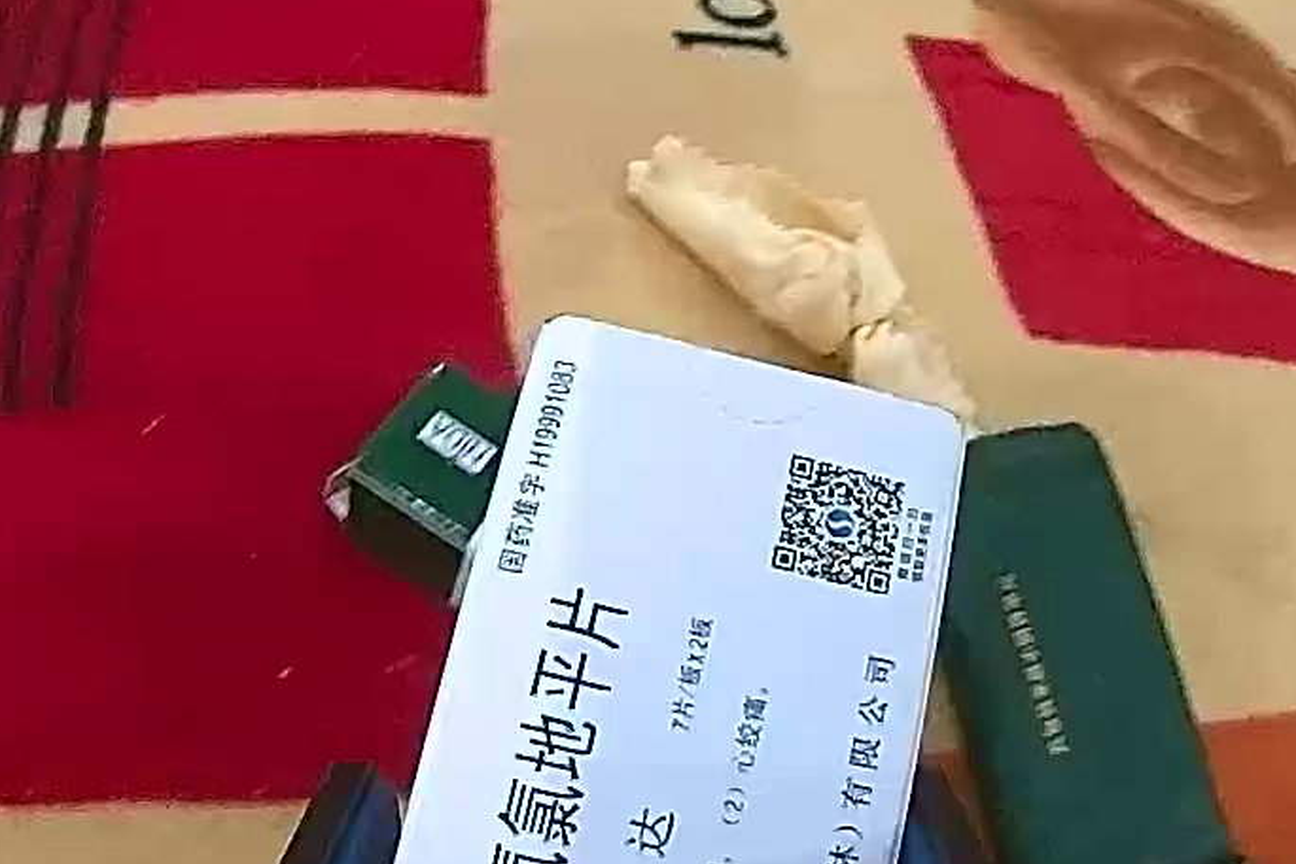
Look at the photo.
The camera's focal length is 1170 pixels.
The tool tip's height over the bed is 4.1 cm.
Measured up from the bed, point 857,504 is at 7.5 cm.
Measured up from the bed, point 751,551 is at 7.4 cm.
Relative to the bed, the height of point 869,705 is 7.3 cm.
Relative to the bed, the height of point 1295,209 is 0.0 cm.
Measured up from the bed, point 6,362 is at 0.0 cm.
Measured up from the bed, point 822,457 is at 7.5 cm.
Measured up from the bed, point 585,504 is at 7.2 cm.
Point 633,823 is 7.0 cm above the bed.
